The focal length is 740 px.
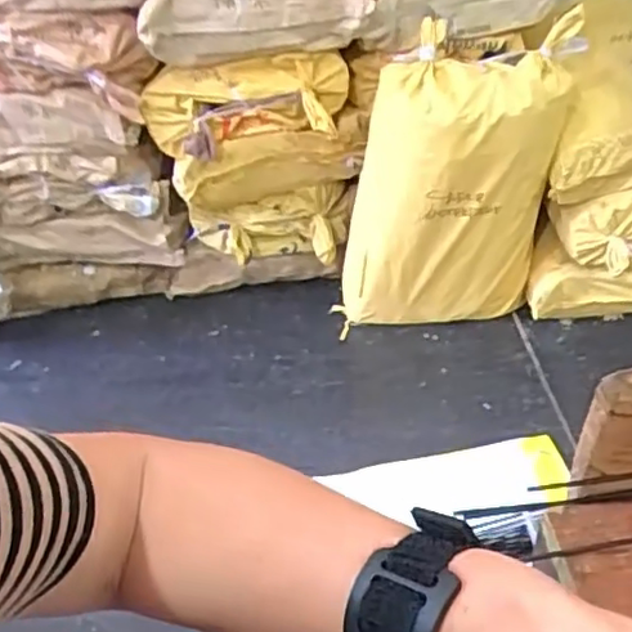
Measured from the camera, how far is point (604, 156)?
149.2 centimetres

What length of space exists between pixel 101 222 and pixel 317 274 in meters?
0.53

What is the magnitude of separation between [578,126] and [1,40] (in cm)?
115.7

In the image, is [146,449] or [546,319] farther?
[546,319]

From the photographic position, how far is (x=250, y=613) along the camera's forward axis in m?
0.28

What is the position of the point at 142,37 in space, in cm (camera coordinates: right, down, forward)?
(-34.5, -55.4, 151.0)

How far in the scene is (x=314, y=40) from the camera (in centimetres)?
161.2

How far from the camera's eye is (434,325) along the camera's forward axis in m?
1.75

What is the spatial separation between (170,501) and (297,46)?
4.632 feet

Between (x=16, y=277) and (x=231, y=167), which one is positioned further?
(x=16, y=277)

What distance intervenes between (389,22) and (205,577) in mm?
1417

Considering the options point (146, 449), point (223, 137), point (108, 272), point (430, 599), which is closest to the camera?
point (430, 599)

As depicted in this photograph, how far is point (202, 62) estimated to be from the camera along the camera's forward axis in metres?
1.58

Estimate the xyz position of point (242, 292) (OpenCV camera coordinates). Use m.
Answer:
(-0.191, -0.060, 1.954)

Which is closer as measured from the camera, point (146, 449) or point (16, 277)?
point (146, 449)

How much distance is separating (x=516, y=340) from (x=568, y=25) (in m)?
0.69

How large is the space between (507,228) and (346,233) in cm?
40.6

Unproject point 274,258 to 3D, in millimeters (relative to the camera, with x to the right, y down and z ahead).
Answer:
(-102, -145, 1875)

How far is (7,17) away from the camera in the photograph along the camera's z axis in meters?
1.47

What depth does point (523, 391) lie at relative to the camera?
157.4cm

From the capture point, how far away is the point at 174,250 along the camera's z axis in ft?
5.96

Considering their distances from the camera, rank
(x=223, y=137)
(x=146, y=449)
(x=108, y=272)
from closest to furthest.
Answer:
1. (x=146, y=449)
2. (x=223, y=137)
3. (x=108, y=272)

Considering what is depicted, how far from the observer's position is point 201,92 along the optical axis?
1.63 m
